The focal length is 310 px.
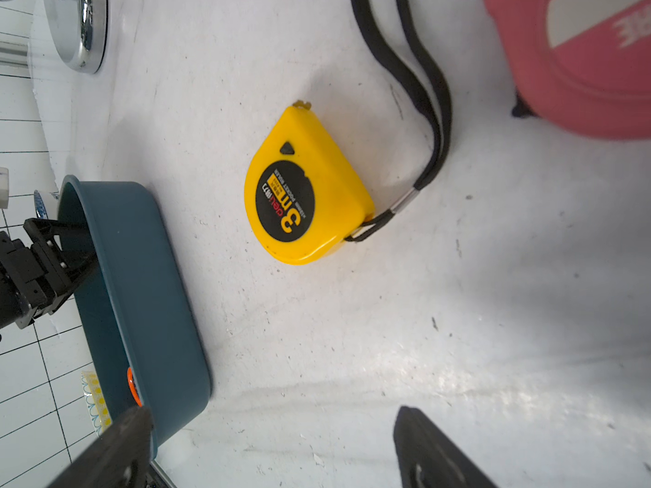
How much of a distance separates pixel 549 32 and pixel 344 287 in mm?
111

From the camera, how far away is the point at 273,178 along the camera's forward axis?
0.461ft

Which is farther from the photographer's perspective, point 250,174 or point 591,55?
point 250,174

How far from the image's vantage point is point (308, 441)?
7.98 inches

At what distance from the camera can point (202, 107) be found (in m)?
0.21

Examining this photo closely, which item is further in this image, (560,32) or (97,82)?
(97,82)

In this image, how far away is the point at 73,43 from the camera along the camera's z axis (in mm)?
287

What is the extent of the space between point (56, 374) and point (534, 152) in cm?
81.8

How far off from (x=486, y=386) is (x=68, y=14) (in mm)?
448

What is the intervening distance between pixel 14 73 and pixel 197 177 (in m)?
0.69

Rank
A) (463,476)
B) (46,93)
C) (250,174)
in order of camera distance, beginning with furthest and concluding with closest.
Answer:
(46,93)
(250,174)
(463,476)

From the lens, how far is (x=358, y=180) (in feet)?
0.44

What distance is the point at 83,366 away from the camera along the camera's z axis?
0.60m

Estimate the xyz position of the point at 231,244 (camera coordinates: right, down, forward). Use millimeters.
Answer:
(-69, 0, 214)

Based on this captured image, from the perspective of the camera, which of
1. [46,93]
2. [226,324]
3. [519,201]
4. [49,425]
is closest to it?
[519,201]

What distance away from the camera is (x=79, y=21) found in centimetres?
26.9

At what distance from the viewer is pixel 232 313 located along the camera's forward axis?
232 millimetres

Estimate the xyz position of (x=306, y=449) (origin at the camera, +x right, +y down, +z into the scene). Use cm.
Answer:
(-1.5, 12.8, 20.6)

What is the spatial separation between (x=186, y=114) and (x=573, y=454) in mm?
263

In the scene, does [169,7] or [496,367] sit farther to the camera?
[169,7]

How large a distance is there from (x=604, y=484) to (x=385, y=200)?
11.2cm

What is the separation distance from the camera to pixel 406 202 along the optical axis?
127mm

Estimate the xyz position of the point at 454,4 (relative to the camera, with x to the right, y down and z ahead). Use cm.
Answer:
(4.1, -7.4, 11.3)
